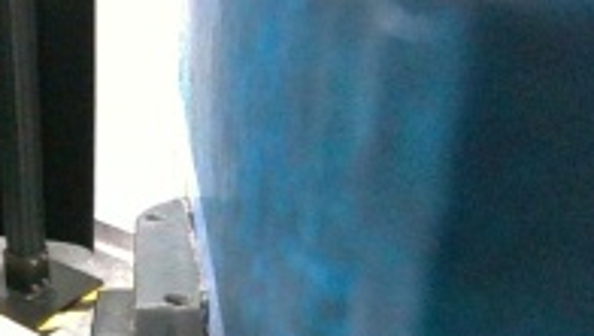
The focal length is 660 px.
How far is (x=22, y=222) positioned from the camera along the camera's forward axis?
1.618 m

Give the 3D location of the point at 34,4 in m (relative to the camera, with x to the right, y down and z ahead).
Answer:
(-0.598, -0.380, 1.451)

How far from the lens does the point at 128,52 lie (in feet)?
5.674

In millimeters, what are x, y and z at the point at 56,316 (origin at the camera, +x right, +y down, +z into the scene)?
(-635, 395, 1649)

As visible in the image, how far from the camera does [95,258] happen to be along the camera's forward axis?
6.265 ft

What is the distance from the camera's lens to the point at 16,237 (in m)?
1.639

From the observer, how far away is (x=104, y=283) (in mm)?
1796

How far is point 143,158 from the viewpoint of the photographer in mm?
1829

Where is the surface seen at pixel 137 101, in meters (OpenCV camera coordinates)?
(-0.434, -0.184, 1.769)

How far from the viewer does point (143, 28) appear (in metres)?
1.689

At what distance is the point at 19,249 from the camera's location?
5.413 ft

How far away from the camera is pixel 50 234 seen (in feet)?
5.539
